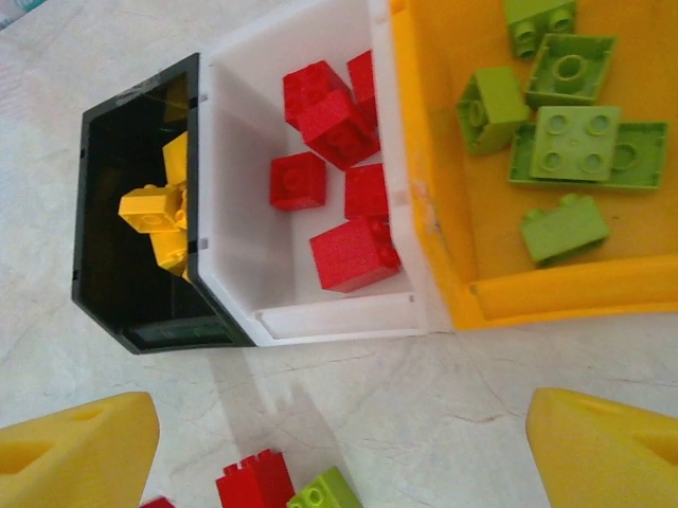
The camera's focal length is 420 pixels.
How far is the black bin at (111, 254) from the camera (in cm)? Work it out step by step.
True span ≈ 18.2 cm
Opposite edges: (119, 95), (168, 350)
Apparent span = √((168 − 119)² + (350 − 95)²) = 260 px
Depth = focal length × true span ÷ apparent span = 420 × 18.2 ÷ 260 = 29.4 cm
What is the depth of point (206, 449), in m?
0.305
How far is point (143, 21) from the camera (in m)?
0.427
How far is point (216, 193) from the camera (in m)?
0.233
